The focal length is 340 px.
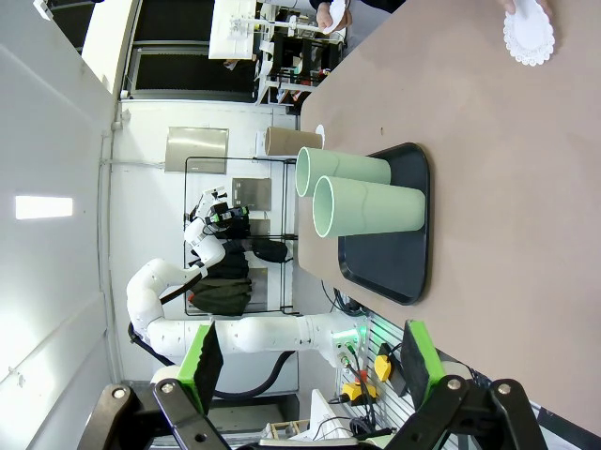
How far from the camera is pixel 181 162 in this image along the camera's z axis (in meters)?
4.059

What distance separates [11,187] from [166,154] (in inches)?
97.33

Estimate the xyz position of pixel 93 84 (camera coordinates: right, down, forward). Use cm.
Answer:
(-221.4, -162.8, 288.2)

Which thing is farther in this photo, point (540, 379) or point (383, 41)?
point (383, 41)

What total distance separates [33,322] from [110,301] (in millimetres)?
1888

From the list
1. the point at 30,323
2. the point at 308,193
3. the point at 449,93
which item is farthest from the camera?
the point at 30,323

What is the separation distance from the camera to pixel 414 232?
0.525 m

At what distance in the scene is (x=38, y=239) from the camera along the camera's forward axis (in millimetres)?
2081

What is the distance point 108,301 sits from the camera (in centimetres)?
372.7

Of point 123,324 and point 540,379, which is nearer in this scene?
point 540,379

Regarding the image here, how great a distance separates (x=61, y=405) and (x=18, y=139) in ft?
7.137

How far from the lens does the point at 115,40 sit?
3283mm

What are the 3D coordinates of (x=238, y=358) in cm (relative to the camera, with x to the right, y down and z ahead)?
(-84.6, 159.0, 425.7)

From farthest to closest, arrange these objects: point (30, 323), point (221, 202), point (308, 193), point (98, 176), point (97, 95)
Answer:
point (98, 176)
point (97, 95)
point (30, 323)
point (221, 202)
point (308, 193)

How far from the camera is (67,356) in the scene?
95.06 inches

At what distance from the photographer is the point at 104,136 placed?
3.472 metres

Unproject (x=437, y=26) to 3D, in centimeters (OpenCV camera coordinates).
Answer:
(21.0, -33.0, 43.1)

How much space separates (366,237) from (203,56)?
14.773 ft

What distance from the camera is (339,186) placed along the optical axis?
444 millimetres

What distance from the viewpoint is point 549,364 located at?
26.9cm

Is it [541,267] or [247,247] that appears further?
[247,247]

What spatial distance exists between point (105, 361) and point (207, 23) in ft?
15.327

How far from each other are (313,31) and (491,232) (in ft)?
10.292
